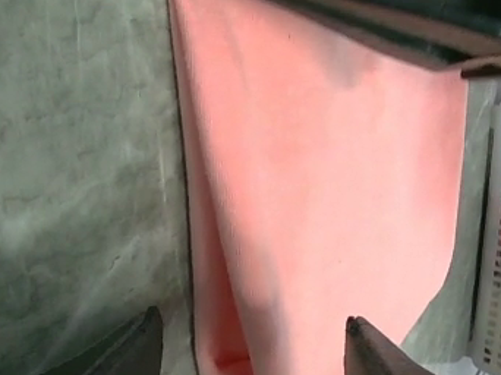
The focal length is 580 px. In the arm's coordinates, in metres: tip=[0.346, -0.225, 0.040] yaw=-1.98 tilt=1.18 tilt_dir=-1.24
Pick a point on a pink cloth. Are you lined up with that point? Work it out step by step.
Pink cloth: pixel (324, 144)
Going straight down, the gripper lands at: (166, 309)
Offset right in the picture ≈ 0.068 m
Offset up in the picture ≈ 0.046 m
Picture right, in the arm's axes = (cos(yaw), sin(yaw)) = (cos(-1.98), sin(-1.98)) = (-0.398, -0.917)
Picture up, in the arm's axes = (-sin(yaw), cos(yaw)) = (0.917, -0.398)
Move = offset right × picture right + offset up × picture up = 0.068 × (-0.398, -0.917) + 0.046 × (0.917, -0.398) = (0.015, -0.081) m
Goal = tip + move = (0.346, -0.225) + (0.015, -0.081) = (0.361, -0.306) m
Length of the move = √(0.015² + (-0.081)²) = 0.082 m
Lined up (within 0.02 m)? 0.082 ≥ 0.02, so no
